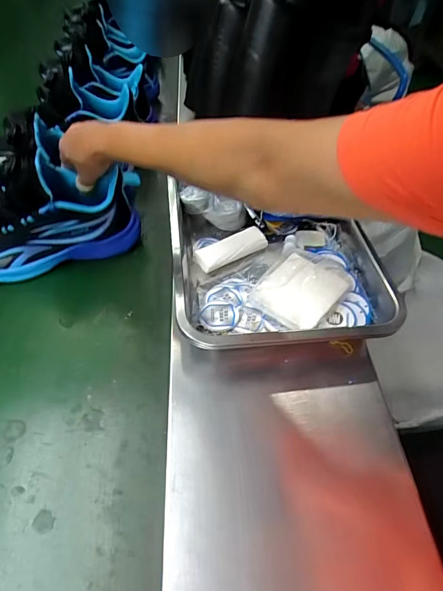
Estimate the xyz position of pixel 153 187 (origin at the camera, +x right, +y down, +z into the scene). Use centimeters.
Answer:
(-12.4, -19.6, 69.9)

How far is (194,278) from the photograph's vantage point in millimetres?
526

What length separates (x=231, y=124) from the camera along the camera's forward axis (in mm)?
353

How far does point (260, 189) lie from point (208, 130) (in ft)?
0.267

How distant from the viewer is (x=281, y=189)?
0.322m

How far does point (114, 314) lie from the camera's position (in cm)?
50.4

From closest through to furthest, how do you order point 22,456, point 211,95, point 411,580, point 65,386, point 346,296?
point 411,580, point 22,456, point 65,386, point 346,296, point 211,95

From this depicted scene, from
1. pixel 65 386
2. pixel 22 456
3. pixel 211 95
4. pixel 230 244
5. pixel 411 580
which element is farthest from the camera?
pixel 211 95

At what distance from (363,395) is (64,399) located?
1.088ft

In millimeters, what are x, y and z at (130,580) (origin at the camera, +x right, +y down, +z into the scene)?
(-77, 242, 326)

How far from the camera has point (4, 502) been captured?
1.176 feet

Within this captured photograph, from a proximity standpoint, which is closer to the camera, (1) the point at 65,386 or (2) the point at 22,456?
(2) the point at 22,456

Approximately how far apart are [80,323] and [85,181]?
0.183m

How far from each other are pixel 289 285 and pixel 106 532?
30.7 cm

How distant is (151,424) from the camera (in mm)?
409

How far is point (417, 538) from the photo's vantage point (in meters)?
0.354

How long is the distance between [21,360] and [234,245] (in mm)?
308

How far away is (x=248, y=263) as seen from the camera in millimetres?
543

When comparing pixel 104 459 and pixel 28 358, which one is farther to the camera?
pixel 28 358

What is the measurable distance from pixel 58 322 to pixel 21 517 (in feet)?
0.742

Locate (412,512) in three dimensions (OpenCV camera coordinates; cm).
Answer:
(18.3, 20.7, 36.7)

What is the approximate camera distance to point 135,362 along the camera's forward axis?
0.459m

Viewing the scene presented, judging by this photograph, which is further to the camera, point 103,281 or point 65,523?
point 103,281
